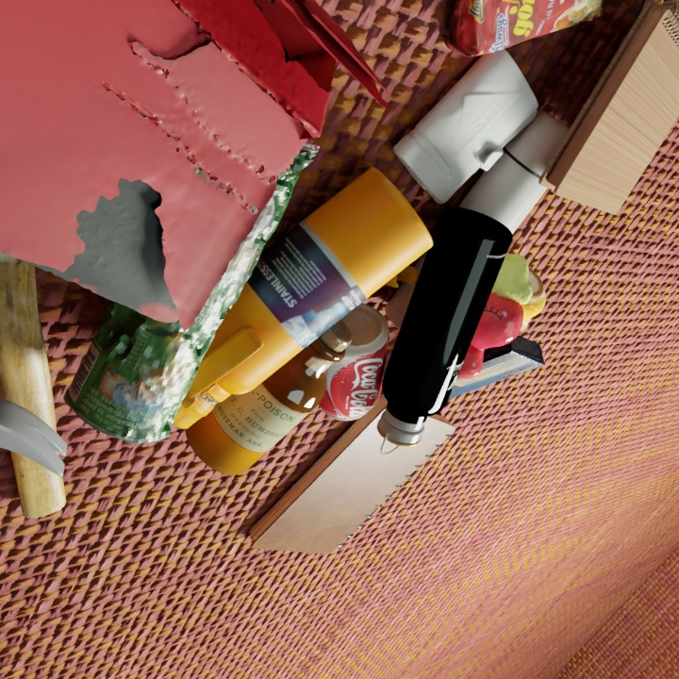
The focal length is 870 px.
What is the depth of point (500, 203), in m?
0.731
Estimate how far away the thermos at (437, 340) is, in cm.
74.1
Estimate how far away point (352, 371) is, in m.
0.737
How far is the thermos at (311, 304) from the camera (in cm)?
63.7
